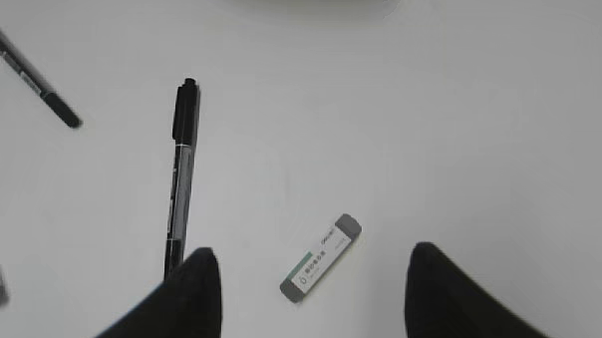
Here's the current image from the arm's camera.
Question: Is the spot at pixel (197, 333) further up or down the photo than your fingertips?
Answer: down

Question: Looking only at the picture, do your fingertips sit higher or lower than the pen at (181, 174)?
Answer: lower

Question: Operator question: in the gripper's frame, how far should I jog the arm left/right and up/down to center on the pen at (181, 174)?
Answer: left 0.084m; down 0.055m

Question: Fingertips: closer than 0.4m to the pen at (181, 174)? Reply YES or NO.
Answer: YES

